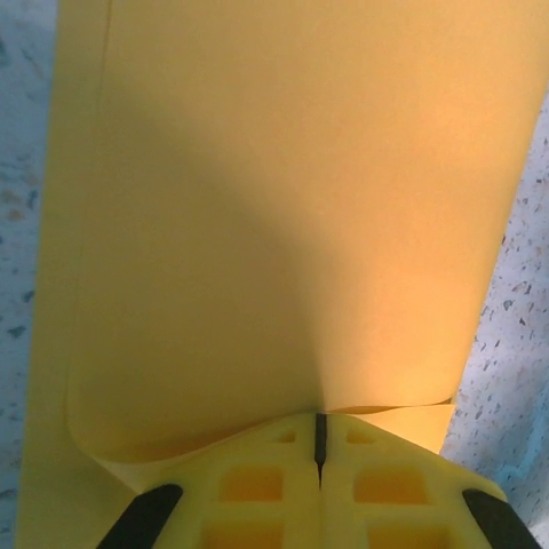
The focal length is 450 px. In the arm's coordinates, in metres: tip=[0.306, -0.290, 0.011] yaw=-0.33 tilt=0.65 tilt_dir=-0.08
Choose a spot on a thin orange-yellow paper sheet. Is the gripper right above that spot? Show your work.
Thin orange-yellow paper sheet: pixel (284, 176)
Where the gripper would land: (311, 427)
Error right in the image ≈ -0.005 m
Error up in the image ≈ 0.053 m
Image right, in the arm's axes = (cos(yaw), sin(yaw)) = (cos(-0.33), sin(-0.33)) = (0.946, -0.324)
Image up, in the arm's axes = (-sin(yaw), cos(yaw)) = (0.324, 0.946)
Move = error right × image right + error up × image up = -0.005 × (0.946, -0.324) + 0.053 × (0.324, 0.946) = (0.012, 0.052) m
Target = tip + move = (0.306, -0.290) + (0.012, 0.052) = (0.318, -0.238) m
Distance to move = √(0.012² + 0.052²) = 0.053 m
Lined up (within 0.02 m)? 0.053 ≥ 0.02, so no
